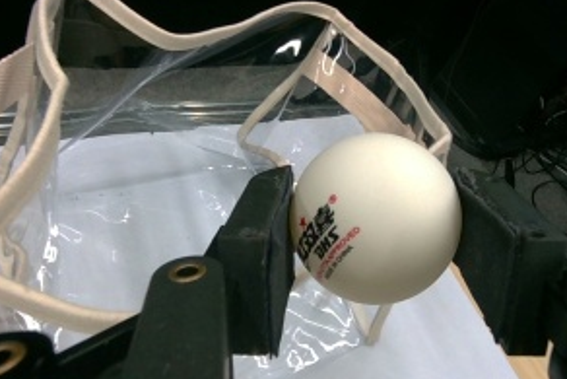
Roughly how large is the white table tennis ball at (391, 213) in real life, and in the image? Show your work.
Real size ≈ 3.6 cm
Opposite edges: (295, 245), (455, 192)
Apparent size = √((455 - 295)² + (245 - 192)²) = 169 px
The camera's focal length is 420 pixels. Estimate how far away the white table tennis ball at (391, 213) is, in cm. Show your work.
Depth = focal length · real size / apparent size = 420 · 3.6 / 169 = 8.9 cm
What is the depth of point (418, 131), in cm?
27.7
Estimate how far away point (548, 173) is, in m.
1.712
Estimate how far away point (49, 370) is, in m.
0.056
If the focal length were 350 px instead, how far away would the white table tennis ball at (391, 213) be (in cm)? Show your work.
Depth = focal length · real size / apparent size = 350 · 3.6 / 169 = 7.5 cm
